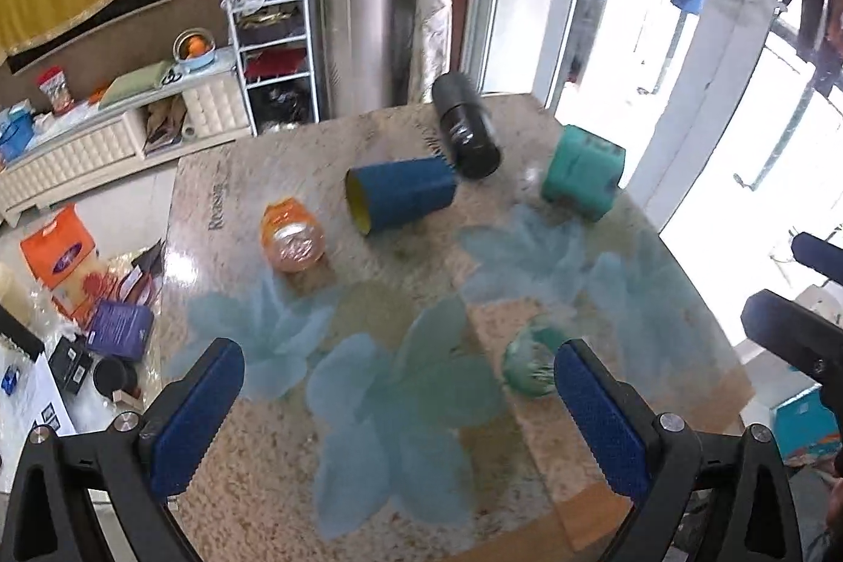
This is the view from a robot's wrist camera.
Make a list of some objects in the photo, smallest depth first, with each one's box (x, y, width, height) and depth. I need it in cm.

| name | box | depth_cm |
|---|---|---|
| orange plastic bottle | [260, 198, 65, 75] | 36.1 |
| blue cup | [345, 156, 112, 80] | 37.8 |
| teal container | [541, 125, 85, 96] | 40.0 |
| black bottle | [432, 72, 69, 107] | 46.2 |
| purple box | [87, 301, 67, 60] | 57.0 |
| blue bowl | [173, 28, 43, 46] | 136.4 |

